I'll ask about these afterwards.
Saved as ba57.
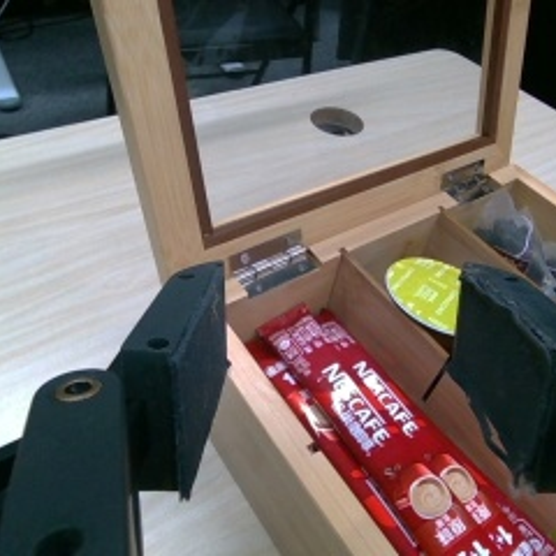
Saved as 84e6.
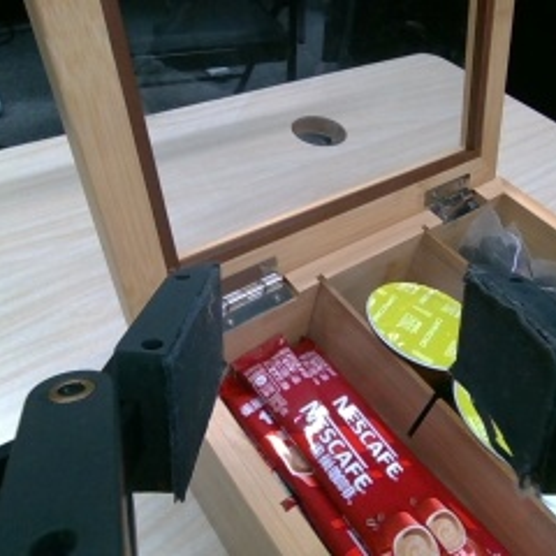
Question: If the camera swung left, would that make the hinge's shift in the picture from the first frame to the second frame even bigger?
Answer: yes

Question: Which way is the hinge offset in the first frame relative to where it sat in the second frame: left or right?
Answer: left

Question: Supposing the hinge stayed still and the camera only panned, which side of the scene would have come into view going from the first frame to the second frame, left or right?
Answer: left

